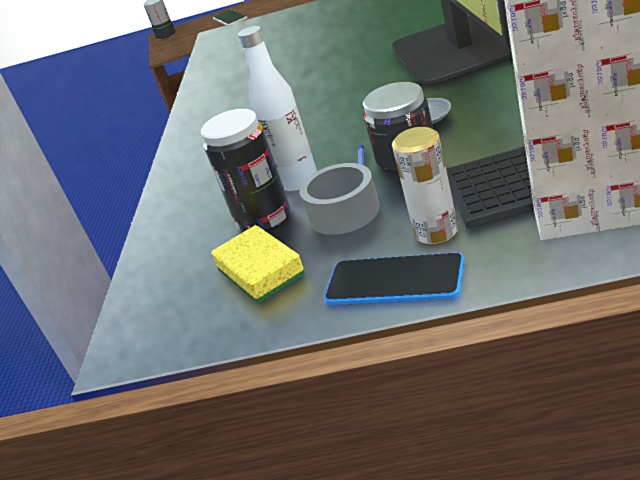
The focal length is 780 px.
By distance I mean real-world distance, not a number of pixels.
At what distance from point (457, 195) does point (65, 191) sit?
2963mm

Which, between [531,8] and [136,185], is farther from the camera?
[136,185]

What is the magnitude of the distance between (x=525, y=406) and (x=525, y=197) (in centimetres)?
50.3

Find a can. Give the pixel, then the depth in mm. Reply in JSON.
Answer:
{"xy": [425, 185], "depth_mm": 876}

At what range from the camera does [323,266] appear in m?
0.952

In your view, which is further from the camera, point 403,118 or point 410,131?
point 403,118

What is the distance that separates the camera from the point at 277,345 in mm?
855

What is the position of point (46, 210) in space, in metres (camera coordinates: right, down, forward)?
(-0.742, -0.080, 2.122)

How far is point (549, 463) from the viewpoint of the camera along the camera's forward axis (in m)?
0.491

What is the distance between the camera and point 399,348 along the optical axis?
0.447 meters

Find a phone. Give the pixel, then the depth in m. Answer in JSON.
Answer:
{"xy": [396, 279], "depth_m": 0.879}

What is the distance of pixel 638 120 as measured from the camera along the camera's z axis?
0.783 metres

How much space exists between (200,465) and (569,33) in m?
0.521

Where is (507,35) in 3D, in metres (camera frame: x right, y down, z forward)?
(0.253, -0.276, 1.054)

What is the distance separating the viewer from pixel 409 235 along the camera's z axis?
3.135ft

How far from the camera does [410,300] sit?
85.2cm

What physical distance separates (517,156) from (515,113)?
14.9 centimetres

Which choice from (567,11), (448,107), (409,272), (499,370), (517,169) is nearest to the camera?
(499,370)

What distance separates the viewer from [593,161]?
81.5cm
